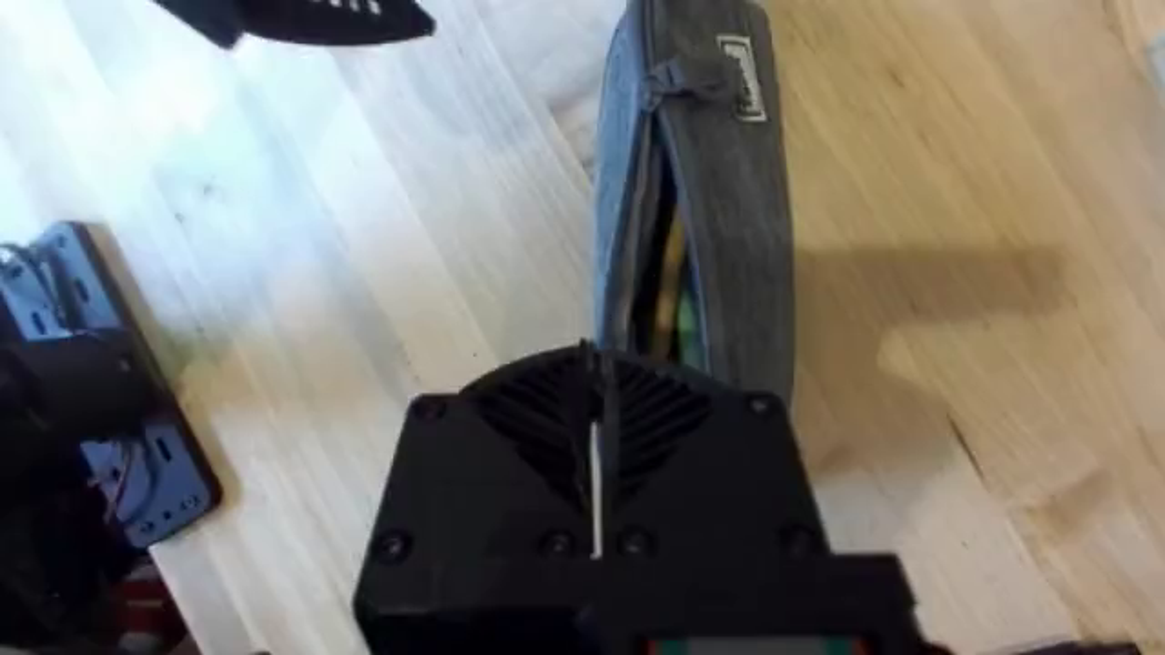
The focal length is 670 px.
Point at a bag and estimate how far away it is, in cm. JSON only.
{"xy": [730, 201], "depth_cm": 25.1}
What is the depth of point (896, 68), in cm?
31.0
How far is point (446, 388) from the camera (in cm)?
36.5
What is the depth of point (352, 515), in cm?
38.2
